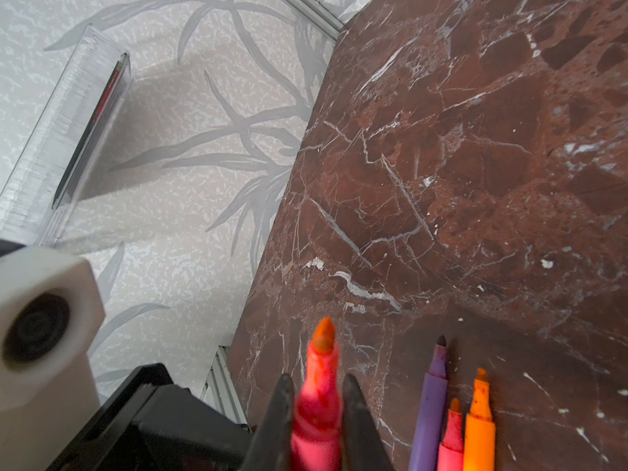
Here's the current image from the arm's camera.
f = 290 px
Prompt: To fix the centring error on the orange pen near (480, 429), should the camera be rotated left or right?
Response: right

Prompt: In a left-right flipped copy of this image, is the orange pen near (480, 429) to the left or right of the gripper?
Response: left

